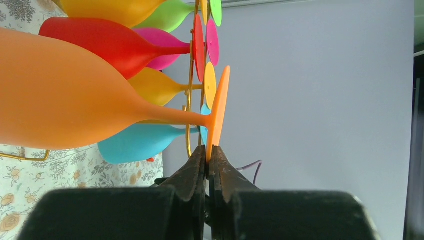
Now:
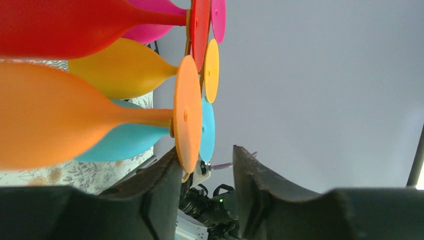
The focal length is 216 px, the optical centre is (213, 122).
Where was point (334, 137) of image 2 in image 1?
[331, 148]
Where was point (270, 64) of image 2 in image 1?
[264, 86]
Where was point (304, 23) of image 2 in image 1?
[291, 50]
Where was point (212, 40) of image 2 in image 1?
[209, 62]
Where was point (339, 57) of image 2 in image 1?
[325, 75]
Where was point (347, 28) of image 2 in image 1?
[328, 51]
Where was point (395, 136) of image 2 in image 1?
[388, 143]
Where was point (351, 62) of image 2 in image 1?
[336, 79]
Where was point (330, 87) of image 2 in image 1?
[321, 102]
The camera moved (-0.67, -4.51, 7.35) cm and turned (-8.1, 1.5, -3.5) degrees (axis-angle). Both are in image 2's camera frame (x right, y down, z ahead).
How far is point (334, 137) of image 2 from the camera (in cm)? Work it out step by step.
In image 1: (331, 148)
Lens distortion: small
With the camera's turn undone = (331, 148) rotated by (8.1, -1.5, 3.5) degrees = (322, 124)
Shift in y = 124 - 137 = -13 px
Pixels from centre = 124 - 122 = 2 px
Depth = (focal length * move down - pixels from centre * move ahead) / shift = (216 * (-4.51) - 2 * 7.35) / (-13) = (-974.16 - 14.7) / (-13) = -988.86 / (-13) = 76.1 cm
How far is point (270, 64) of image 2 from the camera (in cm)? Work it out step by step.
In image 1: (264, 86)
Lens distortion: small
With the camera's turn undone = (264, 86) rotated by (8.1, -1.5, 3.5) degrees = (263, 57)
Shift in x = 263 - 270 = -7 px, too small to triangulate
Depth by eye: about 76.1 cm
